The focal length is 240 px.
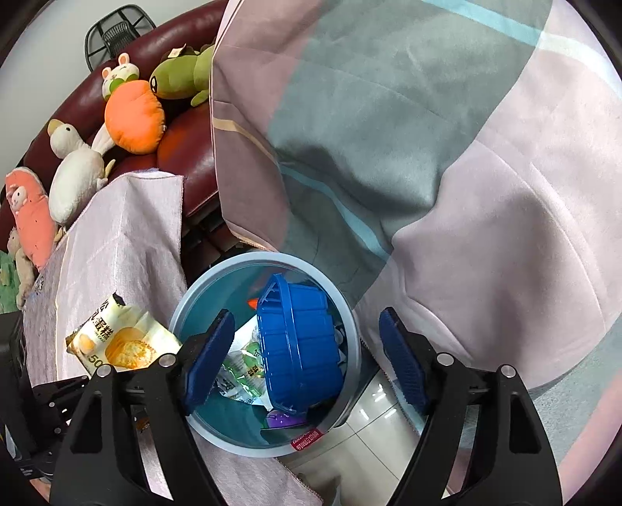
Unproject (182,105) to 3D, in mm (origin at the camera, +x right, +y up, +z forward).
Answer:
(-466, 540, 682)

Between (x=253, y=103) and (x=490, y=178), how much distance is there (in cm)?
21.3

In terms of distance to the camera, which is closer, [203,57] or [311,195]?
[311,195]

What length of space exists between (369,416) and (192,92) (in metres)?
1.123

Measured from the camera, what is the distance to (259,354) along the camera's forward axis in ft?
0.936

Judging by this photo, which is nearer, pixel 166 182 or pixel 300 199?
pixel 300 199

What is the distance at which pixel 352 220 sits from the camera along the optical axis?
0.207 metres

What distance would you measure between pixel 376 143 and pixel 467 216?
75 millimetres

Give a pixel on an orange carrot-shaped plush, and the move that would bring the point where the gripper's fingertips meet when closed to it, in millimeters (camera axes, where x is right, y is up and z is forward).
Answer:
[134,117], offset (-605, 502, 445)

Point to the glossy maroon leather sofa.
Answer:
[187,156]

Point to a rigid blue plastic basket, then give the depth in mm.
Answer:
(299,350), 195 mm

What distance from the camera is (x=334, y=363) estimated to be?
20.5cm

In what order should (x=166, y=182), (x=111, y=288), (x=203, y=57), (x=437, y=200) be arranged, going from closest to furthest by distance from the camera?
(x=437, y=200) < (x=111, y=288) < (x=166, y=182) < (x=203, y=57)

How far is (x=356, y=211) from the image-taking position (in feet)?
0.644

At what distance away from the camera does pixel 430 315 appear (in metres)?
0.149

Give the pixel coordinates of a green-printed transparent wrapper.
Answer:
(245, 370)

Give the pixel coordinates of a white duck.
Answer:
(74, 175)

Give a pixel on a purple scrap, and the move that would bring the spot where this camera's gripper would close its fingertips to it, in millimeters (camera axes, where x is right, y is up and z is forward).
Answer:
(282, 420), offset (-31, -163, 99)

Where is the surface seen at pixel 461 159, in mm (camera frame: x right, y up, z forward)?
(79, 47, 98)

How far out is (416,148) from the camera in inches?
4.82

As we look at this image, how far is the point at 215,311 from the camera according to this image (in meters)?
0.319

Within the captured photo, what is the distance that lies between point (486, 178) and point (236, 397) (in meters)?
0.375

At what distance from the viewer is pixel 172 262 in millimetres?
382
